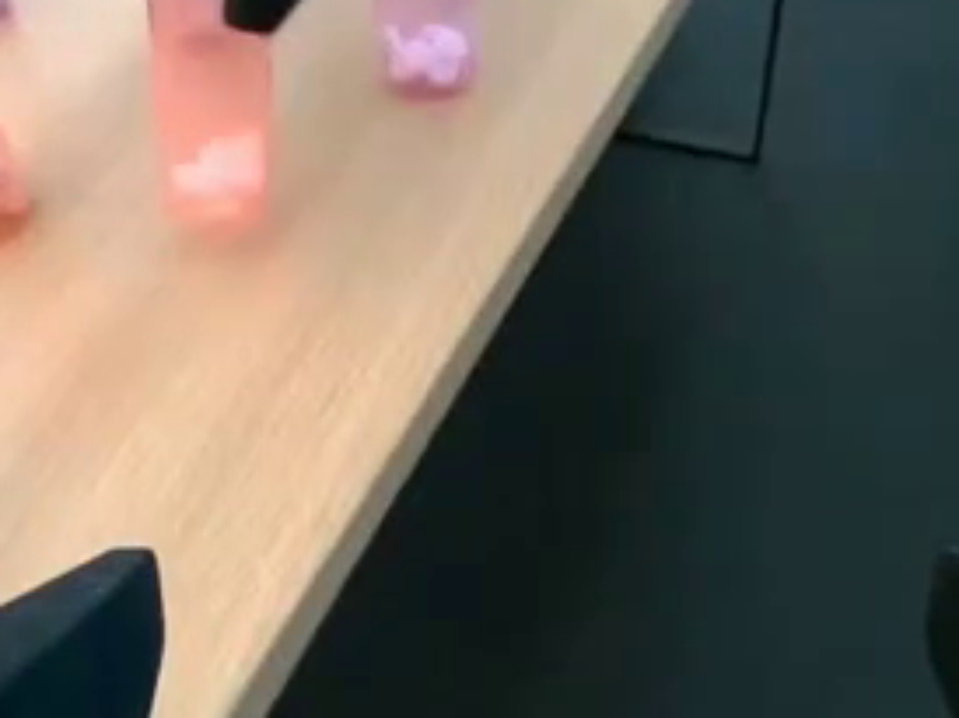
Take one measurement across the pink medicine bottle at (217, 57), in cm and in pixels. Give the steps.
Actual span ≈ 2.1 cm
Opposite edges: (156, 64), (267, 52)
Apparent span = √((267 - 156)² + (64 - 52)²) = 112 px
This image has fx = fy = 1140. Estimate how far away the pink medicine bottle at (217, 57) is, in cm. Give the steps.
Depth = focal length × actual span / apparent span = 1140 × 2.1 / 112 = 21.4 cm
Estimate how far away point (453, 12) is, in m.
0.268
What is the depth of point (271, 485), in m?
0.202
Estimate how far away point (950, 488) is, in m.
0.359
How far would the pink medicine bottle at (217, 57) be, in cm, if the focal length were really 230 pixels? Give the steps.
Depth = focal length × actual span / apparent span = 230 × 2.1 / 112 = 4.3 cm
